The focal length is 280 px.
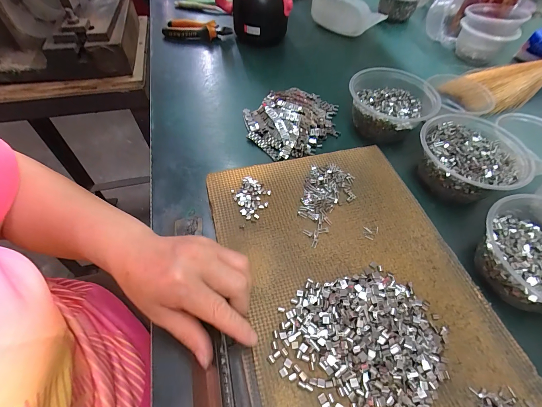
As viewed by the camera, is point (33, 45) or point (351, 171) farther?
point (33, 45)

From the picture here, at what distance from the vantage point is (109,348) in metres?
0.31

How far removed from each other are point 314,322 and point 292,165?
21.2 cm

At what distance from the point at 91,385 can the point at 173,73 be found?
1.727 feet

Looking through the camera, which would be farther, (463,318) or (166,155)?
(166,155)

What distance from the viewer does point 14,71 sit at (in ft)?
1.59

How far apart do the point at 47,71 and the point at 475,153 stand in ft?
2.26

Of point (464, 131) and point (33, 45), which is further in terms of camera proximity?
point (33, 45)

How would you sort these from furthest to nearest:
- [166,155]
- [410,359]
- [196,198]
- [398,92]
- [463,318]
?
[398,92]
[166,155]
[196,198]
[463,318]
[410,359]

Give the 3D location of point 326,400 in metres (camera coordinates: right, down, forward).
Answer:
(0.047, 0.169, 0.237)

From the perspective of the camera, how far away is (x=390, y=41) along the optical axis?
66.1 cm

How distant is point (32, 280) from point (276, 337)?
0.20 metres

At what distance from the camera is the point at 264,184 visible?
37.1 cm

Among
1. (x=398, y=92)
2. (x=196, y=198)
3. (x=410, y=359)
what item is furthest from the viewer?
(x=398, y=92)

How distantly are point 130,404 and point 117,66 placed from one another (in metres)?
0.53

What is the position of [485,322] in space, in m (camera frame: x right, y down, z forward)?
(0.219, 0.122, 0.283)

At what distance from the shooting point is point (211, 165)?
1.319 ft

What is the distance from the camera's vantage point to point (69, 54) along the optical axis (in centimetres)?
48.4

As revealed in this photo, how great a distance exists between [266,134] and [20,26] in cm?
47.8

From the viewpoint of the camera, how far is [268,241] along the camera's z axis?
1.064 ft

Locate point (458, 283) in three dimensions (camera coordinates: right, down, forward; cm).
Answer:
(20.6, 8.8, 30.5)

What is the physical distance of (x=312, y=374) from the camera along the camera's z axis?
247 mm

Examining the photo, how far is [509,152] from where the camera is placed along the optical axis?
36.8 centimetres
